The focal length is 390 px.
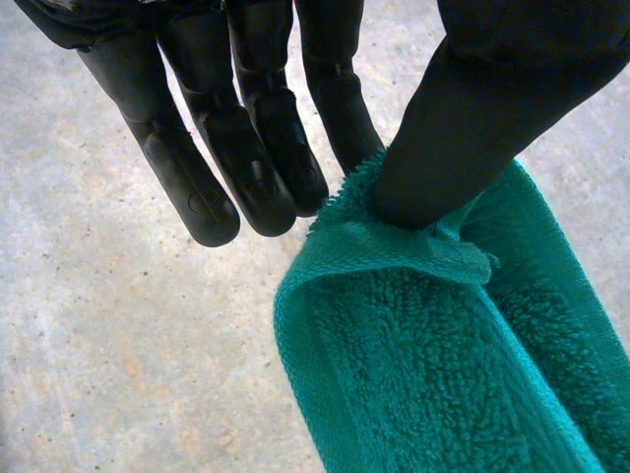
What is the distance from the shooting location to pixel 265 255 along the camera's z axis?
2.560 feet

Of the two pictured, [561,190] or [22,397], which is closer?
[22,397]

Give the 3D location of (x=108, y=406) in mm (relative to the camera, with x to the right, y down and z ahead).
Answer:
(-350, 282, 647)

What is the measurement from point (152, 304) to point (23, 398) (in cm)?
24.4

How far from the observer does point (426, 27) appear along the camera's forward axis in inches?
43.61

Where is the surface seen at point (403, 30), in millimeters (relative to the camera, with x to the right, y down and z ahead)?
(248, -596, 1091)

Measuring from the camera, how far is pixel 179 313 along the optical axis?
71.6cm

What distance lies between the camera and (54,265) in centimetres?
71.3

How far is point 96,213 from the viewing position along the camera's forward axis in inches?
29.89

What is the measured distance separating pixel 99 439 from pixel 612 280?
1093mm

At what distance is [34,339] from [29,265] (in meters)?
0.138

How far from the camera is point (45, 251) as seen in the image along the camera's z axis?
0.719 m

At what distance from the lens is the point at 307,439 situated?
2.202ft

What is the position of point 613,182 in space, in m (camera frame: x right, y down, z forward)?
(0.765, -0.146, 0.984)

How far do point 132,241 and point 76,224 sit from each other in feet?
0.371

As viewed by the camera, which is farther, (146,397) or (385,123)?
(385,123)

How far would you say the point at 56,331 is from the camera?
0.675 meters

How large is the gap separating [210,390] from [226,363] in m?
0.053

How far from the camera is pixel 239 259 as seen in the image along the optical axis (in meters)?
0.770

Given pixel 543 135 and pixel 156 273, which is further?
pixel 543 135

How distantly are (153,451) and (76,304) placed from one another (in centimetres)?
29.3
